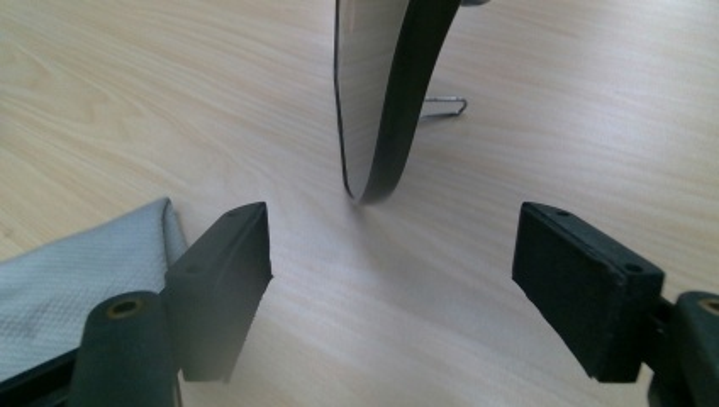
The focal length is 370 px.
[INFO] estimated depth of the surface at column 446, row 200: 8 in
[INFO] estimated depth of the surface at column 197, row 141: 10 in
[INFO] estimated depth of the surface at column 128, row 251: 8 in
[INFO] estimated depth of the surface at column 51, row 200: 9 in
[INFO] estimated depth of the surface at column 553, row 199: 8 in
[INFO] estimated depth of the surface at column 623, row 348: 3 in
